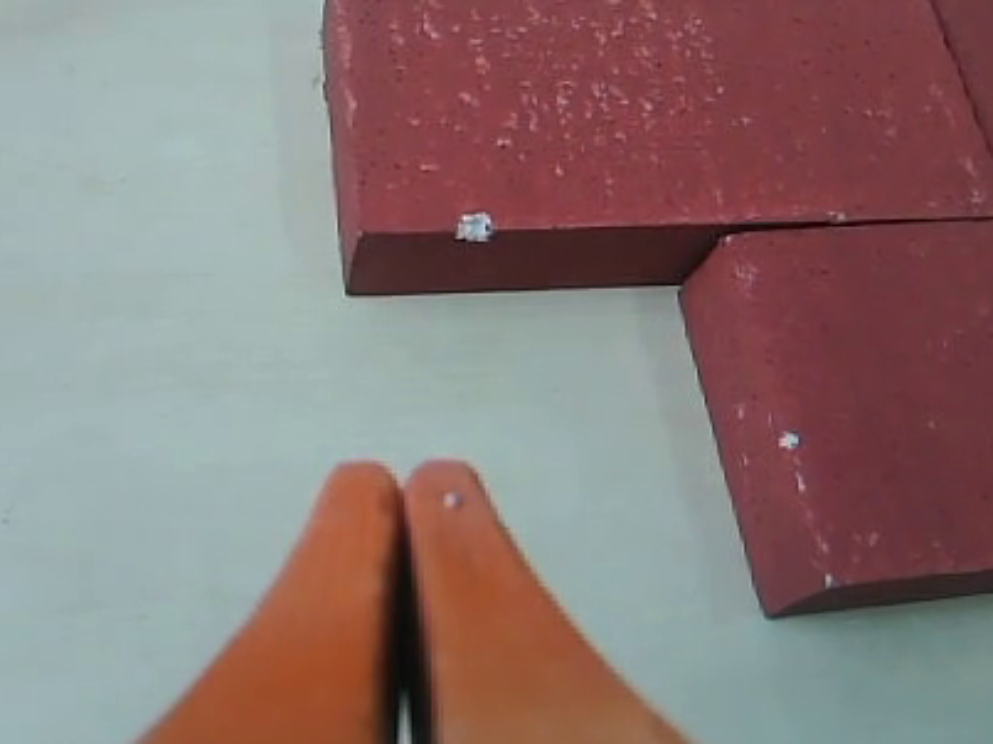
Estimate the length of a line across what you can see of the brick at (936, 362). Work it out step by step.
Physical span ~ 12.4 cm
Edges: (929, 225), (949, 594)
Span in the image = sqrt((949 - 929)**2 + (594 - 225)**2) = 370 px
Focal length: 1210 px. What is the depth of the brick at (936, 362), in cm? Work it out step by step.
Distance from the camera = focal length * physical span / span in the image = 1210 * 12.4 / 370 = 40.6 cm
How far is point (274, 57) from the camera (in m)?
0.484
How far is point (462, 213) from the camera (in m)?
0.405
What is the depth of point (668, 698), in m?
0.388
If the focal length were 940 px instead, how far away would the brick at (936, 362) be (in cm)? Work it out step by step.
Distance from the camera = focal length * physical span / span in the image = 940 * 12.4 / 370 = 31.5 cm
